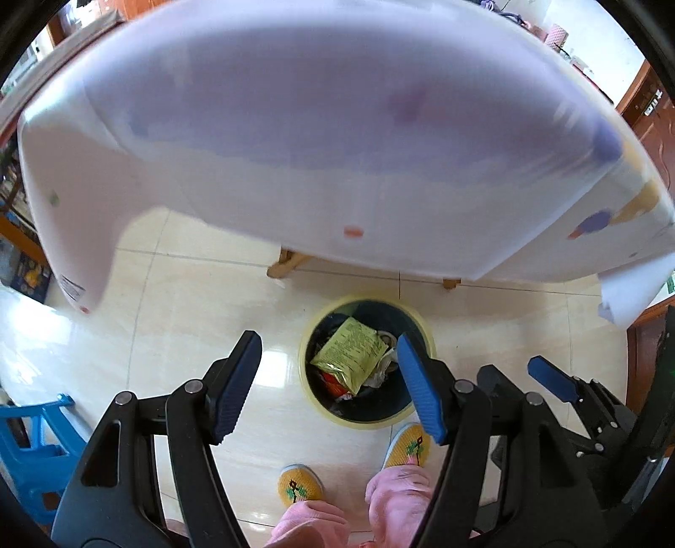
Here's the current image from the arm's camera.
How far from the camera would you say point 272,330 is? Give it in millimetres. No need to be exact. Just the number. Answer: 677
Which of point 249,108 and point 179,233 is at the front, depth-wise? Answer: point 249,108
what's the real distance point 272,472 to point 179,233
Give it in millimetres. No need to be exact. Just the number. Answer: 789
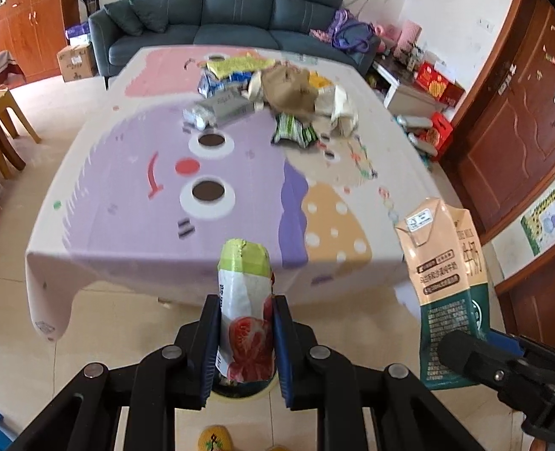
How far from the camera would you say point 157,274 is? Give it in millimetres. No need to be exact. Just the number. Answer: 265
Which of point 81,386 and point 237,164 is at the front, depth-wise? Answer: point 81,386
what's the real distance point 157,274 to point 222,222
Give it in millimetres. No need to be exact. Just the number. Answer: 94
